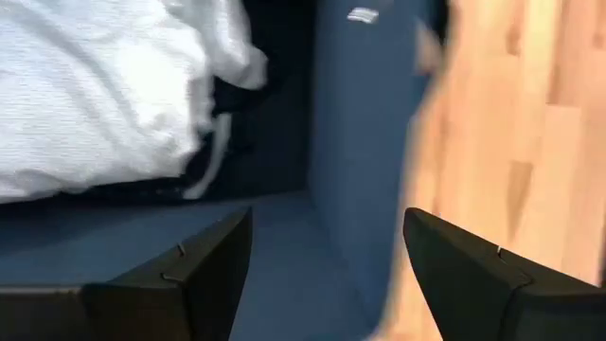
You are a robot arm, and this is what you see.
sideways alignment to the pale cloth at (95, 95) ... 7.2 in to the left
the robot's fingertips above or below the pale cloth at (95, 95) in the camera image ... below
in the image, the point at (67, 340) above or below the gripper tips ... below
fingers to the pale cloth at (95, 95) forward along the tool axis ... 6.2 in
